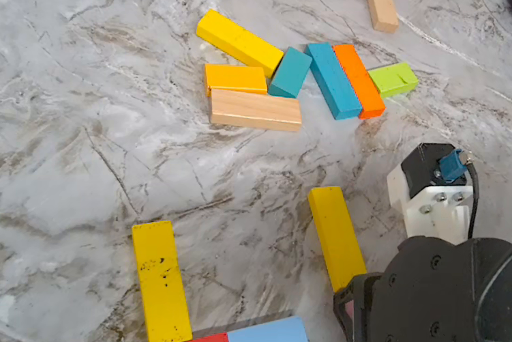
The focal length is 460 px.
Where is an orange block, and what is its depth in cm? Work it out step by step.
Pixel: (365, 88)
Edges: (346, 44), (374, 116)
Span in pixels = √((374 - 346)² + (116 - 44)²) = 77 px
Actual span ≈ 9.0 cm
Depth = focal length × actual span / span in pixels = 460 × 9.0 / 77 = 53.8 cm
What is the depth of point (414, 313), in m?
0.201
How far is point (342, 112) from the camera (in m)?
0.482
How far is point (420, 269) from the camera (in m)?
0.208
